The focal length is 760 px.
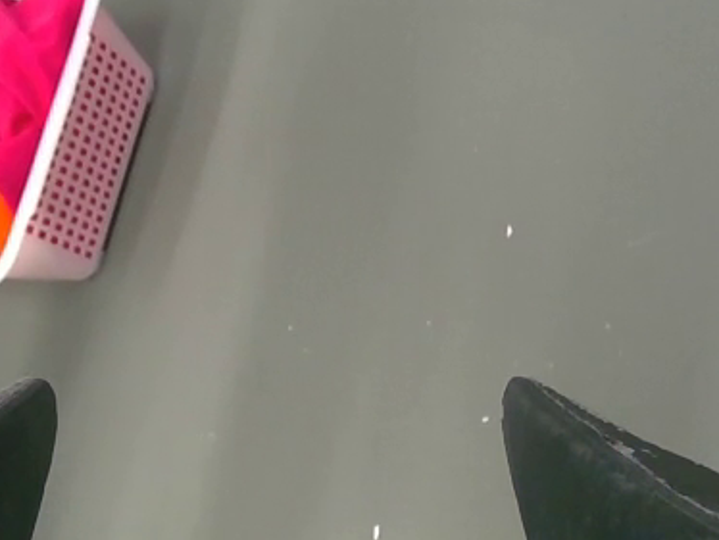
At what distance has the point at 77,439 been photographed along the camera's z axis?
1.898ft

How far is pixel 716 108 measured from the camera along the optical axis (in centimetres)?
39.5

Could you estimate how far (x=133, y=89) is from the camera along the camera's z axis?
2.030 ft

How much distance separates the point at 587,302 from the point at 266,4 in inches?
14.33

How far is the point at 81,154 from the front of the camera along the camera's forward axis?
0.572 metres

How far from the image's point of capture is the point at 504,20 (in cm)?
47.9

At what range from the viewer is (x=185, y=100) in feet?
2.052

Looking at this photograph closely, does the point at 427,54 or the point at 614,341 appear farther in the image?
the point at 427,54

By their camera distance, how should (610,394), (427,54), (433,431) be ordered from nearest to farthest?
(610,394), (433,431), (427,54)

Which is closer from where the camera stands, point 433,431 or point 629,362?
point 629,362

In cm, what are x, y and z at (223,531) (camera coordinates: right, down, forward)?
(-8.8, 17.0, 47.9)

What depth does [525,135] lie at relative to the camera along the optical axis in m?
0.448

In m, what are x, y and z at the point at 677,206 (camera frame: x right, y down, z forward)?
(0.159, -0.032, 0.392)

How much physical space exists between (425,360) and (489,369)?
3.9 cm

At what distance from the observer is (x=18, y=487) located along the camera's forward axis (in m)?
0.122

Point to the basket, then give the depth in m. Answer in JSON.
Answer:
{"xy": [85, 168], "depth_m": 0.580}

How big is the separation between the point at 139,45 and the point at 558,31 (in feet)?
1.313

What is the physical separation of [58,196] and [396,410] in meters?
0.308
